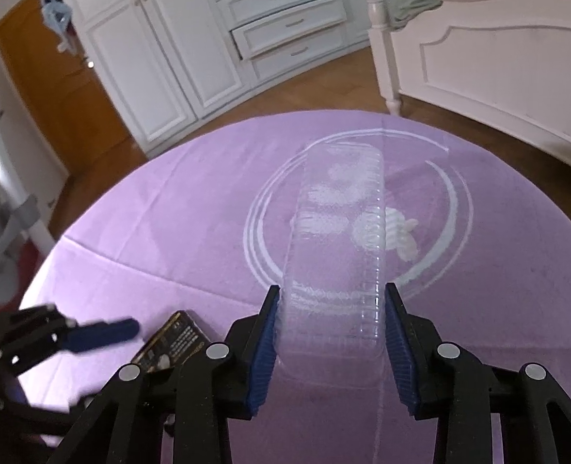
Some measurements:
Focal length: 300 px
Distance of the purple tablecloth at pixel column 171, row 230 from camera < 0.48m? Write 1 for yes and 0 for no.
1
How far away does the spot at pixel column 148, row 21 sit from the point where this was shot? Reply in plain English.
The camera is 1.368m from the spot at pixel column 148, row 21.
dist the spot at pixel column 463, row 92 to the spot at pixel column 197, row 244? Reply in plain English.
I'd say 0.981m.
